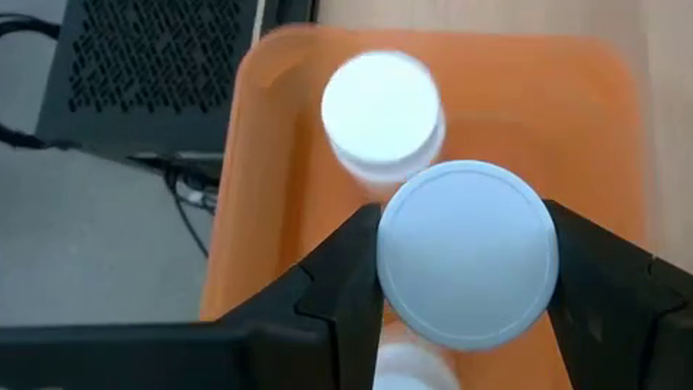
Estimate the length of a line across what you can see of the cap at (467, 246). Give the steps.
Real size ≈ 3.6 cm
Endpoints: (467, 160), (467, 350)
Size in pixels = 350 − 160 = 190 px
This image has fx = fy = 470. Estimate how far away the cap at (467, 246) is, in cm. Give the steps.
Depth = focal length × real size / size in pixels = 470 × 3.6 / 190 = 8.9 cm
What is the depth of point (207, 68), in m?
0.522
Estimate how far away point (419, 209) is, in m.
0.092
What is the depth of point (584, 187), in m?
0.199
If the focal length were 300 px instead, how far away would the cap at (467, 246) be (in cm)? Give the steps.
Depth = focal length × real size / size in pixels = 300 × 3.6 / 190 = 5.7 cm
